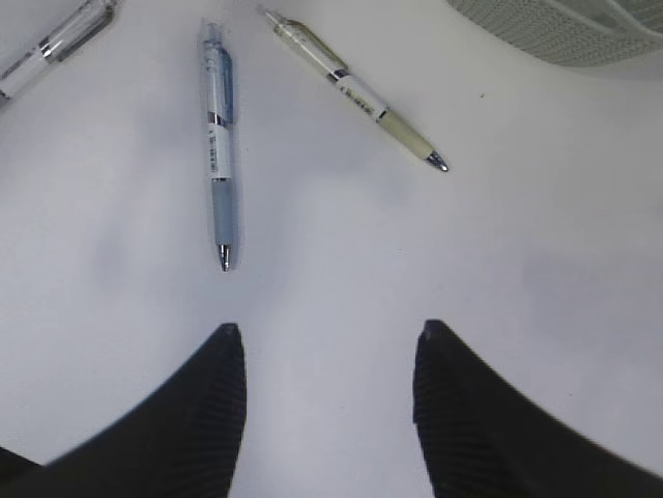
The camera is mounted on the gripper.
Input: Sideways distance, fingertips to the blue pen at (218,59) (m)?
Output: Maybe 0.061 m left.
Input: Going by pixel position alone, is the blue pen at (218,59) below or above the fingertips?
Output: The blue pen at (218,59) appears above the fingertips in the picture.
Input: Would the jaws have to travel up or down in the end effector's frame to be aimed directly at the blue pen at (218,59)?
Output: Shift up.
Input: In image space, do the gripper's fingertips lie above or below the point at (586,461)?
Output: The gripper's fingertips appear above the point at (586,461) in the image.
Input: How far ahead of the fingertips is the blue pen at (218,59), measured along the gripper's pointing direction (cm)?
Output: Estimated 22.3 cm.
